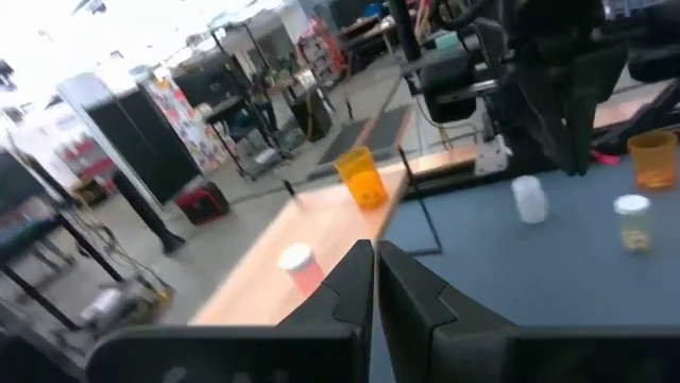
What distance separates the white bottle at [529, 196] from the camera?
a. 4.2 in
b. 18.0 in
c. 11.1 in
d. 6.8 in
b

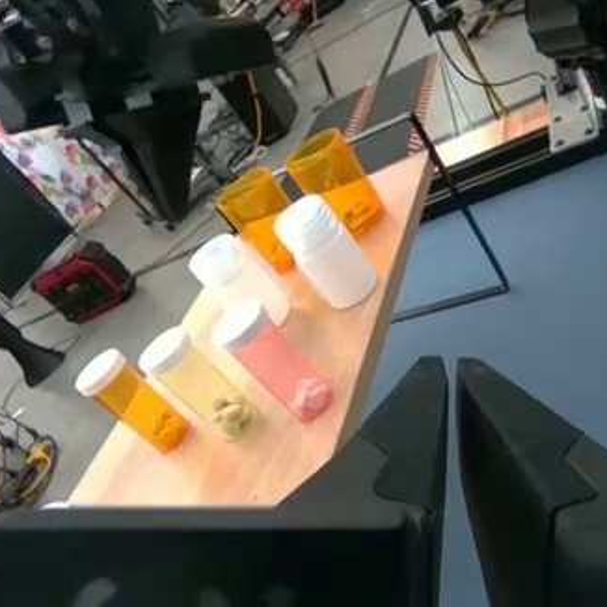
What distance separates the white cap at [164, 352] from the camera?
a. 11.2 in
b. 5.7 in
a

